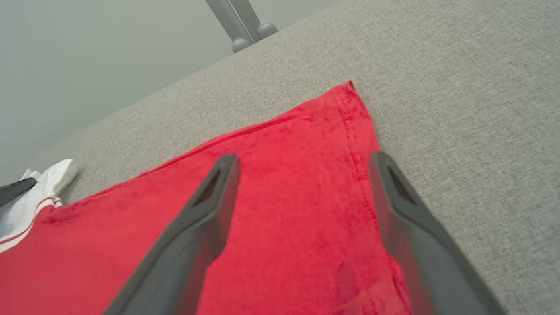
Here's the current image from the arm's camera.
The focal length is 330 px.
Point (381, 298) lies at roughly 14 centimetres from the camera.
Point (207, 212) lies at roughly 9 centimetres from the camera.
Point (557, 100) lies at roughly 16 centimetres from the camera.
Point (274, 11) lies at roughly 61 centimetres from the camera.
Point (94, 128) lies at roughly 40 centimetres from the camera.
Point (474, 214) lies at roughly 15 centimetres from the camera.
